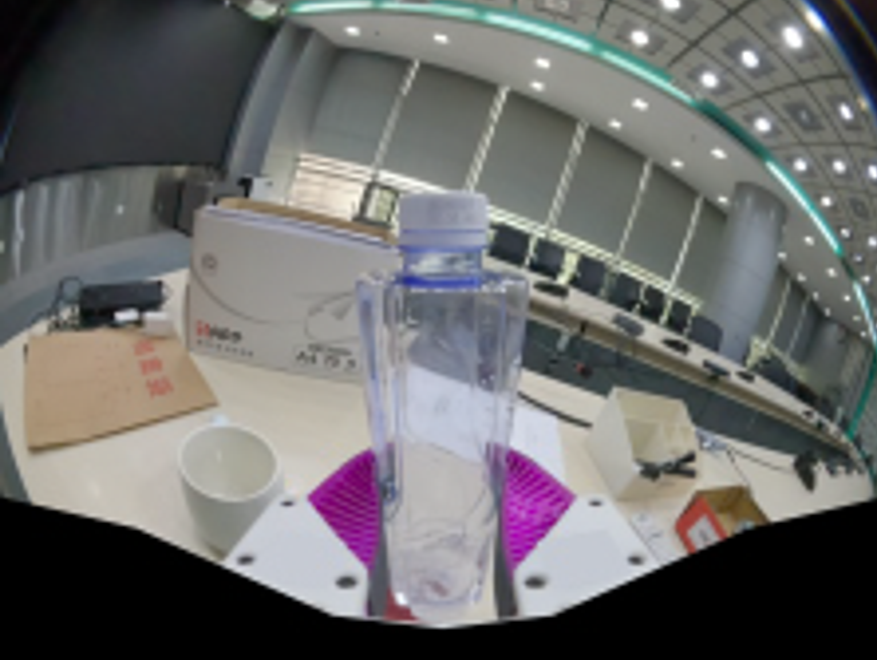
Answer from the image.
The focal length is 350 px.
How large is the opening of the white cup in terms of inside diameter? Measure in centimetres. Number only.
8
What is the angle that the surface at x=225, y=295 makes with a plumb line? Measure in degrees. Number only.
1
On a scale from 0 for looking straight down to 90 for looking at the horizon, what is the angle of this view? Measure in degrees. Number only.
69
